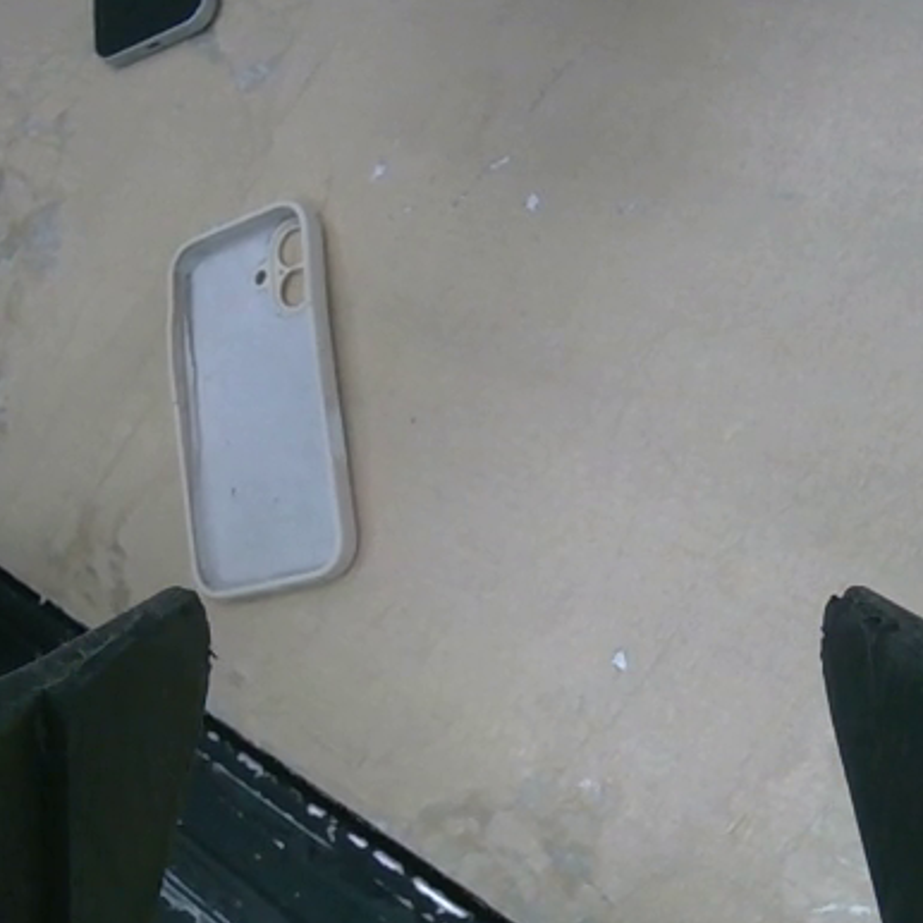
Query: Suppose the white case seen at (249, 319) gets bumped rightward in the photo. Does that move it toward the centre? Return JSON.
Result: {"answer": "yes"}
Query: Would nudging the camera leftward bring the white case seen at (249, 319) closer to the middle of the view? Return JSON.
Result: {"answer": "yes"}
